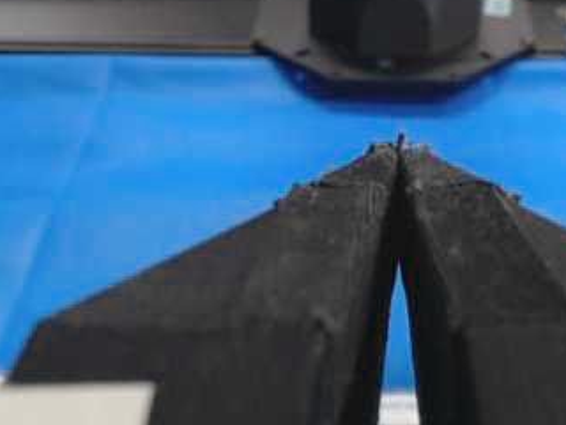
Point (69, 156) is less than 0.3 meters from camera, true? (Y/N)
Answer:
N.
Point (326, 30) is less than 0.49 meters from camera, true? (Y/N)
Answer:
N.
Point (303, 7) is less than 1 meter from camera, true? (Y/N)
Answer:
Y.
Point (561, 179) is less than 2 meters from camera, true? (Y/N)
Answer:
Y.
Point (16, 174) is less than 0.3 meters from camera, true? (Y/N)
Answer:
N.
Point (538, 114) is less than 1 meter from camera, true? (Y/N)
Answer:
Y.
